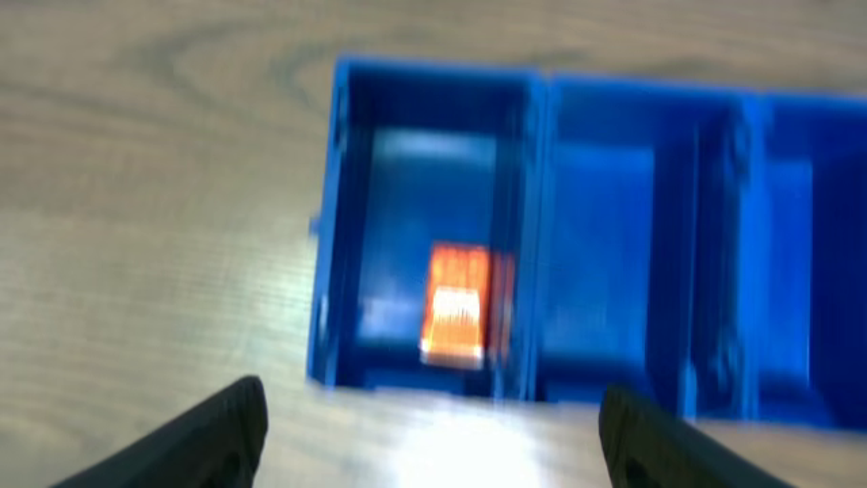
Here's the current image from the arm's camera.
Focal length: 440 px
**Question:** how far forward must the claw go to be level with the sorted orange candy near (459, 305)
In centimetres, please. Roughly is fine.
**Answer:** 14

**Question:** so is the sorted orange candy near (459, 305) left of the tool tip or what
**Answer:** no

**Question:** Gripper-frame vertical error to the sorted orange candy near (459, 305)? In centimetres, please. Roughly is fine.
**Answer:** down 7

